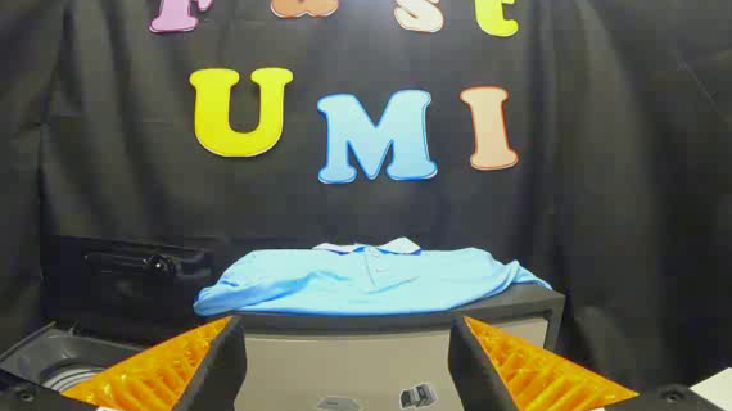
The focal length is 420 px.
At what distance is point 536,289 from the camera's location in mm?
466

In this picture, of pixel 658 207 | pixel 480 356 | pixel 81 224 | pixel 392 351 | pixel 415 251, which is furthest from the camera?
pixel 81 224

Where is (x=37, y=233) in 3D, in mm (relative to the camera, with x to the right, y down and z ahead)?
(-940, 126, 942)

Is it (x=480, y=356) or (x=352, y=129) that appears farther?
(x=352, y=129)

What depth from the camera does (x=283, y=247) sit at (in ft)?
3.98

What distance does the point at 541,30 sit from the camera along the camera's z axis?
1.22 metres

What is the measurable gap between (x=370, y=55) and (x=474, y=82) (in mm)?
341

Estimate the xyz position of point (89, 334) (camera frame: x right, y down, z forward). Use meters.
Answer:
(-0.519, 0.300, 0.640)

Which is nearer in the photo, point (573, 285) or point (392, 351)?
point (392, 351)

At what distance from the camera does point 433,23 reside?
1.24 meters

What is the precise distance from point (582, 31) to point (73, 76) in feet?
5.27

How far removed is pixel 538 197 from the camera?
47.84 inches

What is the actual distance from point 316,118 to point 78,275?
2.783ft

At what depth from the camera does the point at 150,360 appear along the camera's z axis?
10.9 centimetres

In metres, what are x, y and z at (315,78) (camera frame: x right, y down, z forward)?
(-0.157, -0.444, 1.235)

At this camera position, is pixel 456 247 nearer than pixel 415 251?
No

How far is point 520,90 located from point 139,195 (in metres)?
1.24

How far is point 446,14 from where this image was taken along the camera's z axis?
1.25 meters

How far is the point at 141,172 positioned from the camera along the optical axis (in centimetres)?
113.1

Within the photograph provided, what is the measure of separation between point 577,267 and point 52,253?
50.83 inches

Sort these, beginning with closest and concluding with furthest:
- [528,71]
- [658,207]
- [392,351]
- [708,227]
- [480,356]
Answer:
[480,356], [392,351], [708,227], [658,207], [528,71]

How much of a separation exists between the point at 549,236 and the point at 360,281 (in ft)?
3.02

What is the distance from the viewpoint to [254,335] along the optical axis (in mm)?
397
